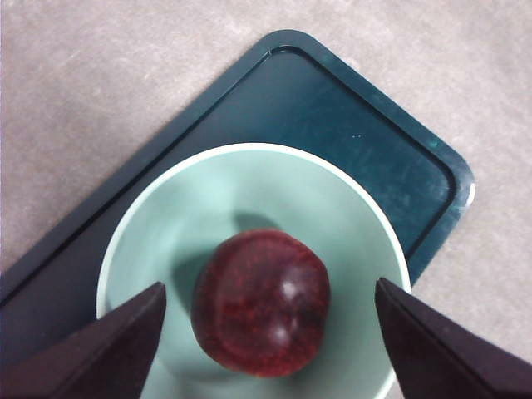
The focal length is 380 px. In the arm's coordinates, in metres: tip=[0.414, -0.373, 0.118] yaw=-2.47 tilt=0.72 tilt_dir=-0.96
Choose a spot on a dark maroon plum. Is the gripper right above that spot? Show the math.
Dark maroon plum: pixel (262, 303)
Going straight down, the gripper lands at: (271, 300)
Gap right in the image ≈ -0.004 m
Gap up in the image ≈ -0.002 m
Image right, in the arm's axes = (cos(yaw), sin(yaw)) = (cos(-2.47), sin(-2.47)) = (-0.783, -0.622)
Image up, in the arm's axes = (-sin(yaw), cos(yaw)) = (0.622, -0.783)
Move = gap right × image right + gap up × image up = -0.004 × (-0.783, -0.622) + (-0.002) × (0.622, -0.783) = (0.002, 0.004) m
New position = tip + move = (0.414, -0.373) + (0.002, 0.004) = (0.416, -0.369) m
Distance to move = √(0.002² + 0.004²) = 0.004 m
Lined up (within 0.02 m)? 0.004 < 0.02, so yes
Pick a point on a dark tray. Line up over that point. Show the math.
Dark tray: pixel (349, 116)
Going straight down, the gripper lands at: (271, 300)
Gap right in the image ≈ 0.053 m
Gap up in the image ≈ 0.119 m
Image right, in the arm's axes = (cos(yaw), sin(yaw)) = (cos(-2.47), sin(-2.47)) = (-0.783, -0.622)
Image up, in the arm's axes = (-sin(yaw), cos(yaw)) = (0.622, -0.783)
Move = gap right × image right + gap up × image up = 0.053 × (-0.783, -0.622) + 0.119 × (0.622, -0.783) = (0.033, -0.126) m
New position = tip + move = (0.414, -0.373) + (0.033, -0.126) = (0.447, -0.499) m
Distance to move = √(0.033² + (-0.126)²) = 0.130 m
Already lined up (within 0.02 m)? 0.130 ≥ 0.02, so no
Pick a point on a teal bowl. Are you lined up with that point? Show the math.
Teal bowl: pixel (167, 216)
Going straight down, the gripper lands at: (271, 300)
Gap right in the image ≈ -0.050 m
Gap up in the image ≈ 0.041 m
Image right, in the arm's axes = (cos(yaw), sin(yaw)) = (cos(-2.47), sin(-2.47)) = (-0.783, -0.622)
Image up, in the arm's axes = (-sin(yaw), cos(yaw)) = (0.622, -0.783)
Move = gap right × image right + gap up × image up = -0.050 × (-0.783, -0.622) + 0.041 × (0.622, -0.783) = (0.065, -0.001) m
New position = tip + move = (0.414, -0.373) + (0.065, -0.001) = (0.479, -0.374) m
Distance to move = √(0.065² + (-0.001)²) = 0.065 m
Lined up (within 0.02 m)? 0.065 ≥ 0.02, so no
